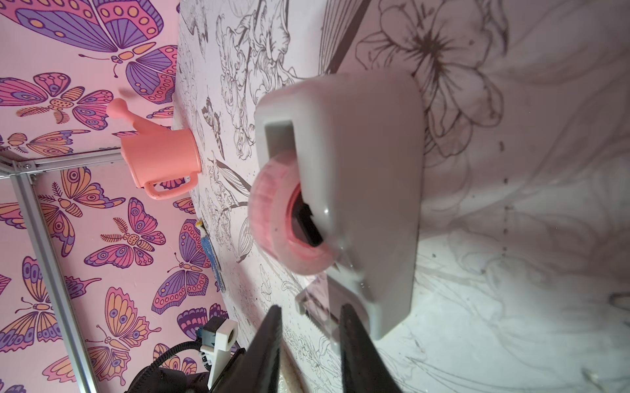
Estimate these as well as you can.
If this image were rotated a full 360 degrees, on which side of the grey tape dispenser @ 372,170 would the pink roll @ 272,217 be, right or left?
left
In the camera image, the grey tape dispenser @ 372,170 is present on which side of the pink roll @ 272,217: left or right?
right
